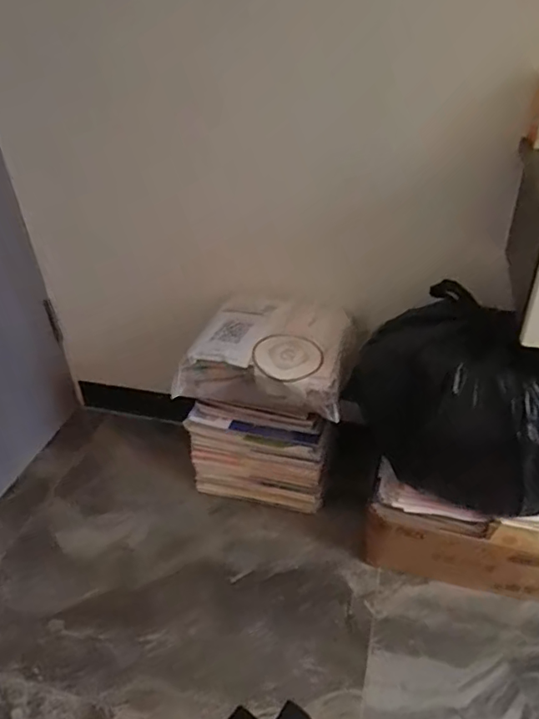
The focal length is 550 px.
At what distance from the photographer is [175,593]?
3.607 feet

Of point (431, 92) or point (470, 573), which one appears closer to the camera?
point (431, 92)

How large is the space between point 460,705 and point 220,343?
75.6 centimetres

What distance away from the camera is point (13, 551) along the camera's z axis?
1.196 m

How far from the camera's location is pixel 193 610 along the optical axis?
1067 mm

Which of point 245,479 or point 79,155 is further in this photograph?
point 245,479

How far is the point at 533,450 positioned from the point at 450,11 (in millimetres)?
595

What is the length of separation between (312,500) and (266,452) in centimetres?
15.6

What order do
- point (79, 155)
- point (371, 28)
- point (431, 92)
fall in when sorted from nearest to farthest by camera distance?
point (79, 155) → point (371, 28) → point (431, 92)

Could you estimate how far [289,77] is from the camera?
1.433 ft

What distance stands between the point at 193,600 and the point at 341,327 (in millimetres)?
618

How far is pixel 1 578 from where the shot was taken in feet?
3.741

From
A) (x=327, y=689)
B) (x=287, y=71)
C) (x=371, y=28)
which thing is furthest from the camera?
(x=327, y=689)

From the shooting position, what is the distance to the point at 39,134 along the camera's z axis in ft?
0.885

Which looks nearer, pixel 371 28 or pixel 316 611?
pixel 371 28

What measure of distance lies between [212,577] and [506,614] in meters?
0.574

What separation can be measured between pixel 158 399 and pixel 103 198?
1122 mm

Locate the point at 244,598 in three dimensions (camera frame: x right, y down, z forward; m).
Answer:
(-0.050, 0.472, 1.082)

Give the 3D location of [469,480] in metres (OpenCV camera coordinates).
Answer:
(0.343, 0.209, 0.940)

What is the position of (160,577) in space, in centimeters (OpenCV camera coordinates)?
(-22.5, 45.0, 113.0)

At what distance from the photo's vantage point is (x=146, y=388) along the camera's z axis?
145.0 centimetres

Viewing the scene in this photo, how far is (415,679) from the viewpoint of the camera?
37.86 inches

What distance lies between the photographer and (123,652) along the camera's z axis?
101.2cm
